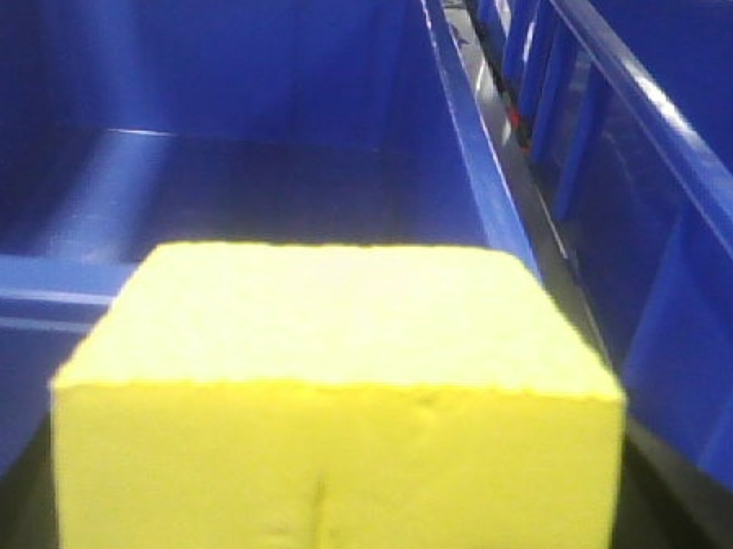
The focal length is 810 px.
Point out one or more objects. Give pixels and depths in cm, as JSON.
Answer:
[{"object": "empty blue bin", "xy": [217, 191], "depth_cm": 67.0}, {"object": "yellow foam block", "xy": [338, 451], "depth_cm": 7.3}]

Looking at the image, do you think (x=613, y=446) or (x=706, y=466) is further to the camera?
(x=706, y=466)

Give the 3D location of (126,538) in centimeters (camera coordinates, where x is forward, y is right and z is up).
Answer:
(7.7, -2.3, -2.5)

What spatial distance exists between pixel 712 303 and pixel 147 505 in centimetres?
38.1

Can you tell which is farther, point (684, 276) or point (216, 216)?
point (216, 216)

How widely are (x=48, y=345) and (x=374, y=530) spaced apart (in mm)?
248

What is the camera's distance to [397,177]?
646 mm

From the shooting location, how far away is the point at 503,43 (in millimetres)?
924

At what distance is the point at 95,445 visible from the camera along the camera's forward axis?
0.239ft

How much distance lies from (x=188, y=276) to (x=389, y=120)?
0.65 m

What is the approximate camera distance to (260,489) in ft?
0.24

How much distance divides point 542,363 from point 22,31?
69.4 centimetres

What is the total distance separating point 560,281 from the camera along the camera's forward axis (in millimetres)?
603

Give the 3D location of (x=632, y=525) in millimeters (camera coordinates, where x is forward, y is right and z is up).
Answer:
(90, 29, -27)

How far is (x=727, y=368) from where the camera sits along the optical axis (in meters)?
0.39

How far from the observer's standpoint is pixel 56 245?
0.58m

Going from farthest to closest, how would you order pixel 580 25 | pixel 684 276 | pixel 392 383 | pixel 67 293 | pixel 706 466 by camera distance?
pixel 580 25 > pixel 684 276 > pixel 706 466 > pixel 67 293 > pixel 392 383

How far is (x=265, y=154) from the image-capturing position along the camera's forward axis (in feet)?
2.40
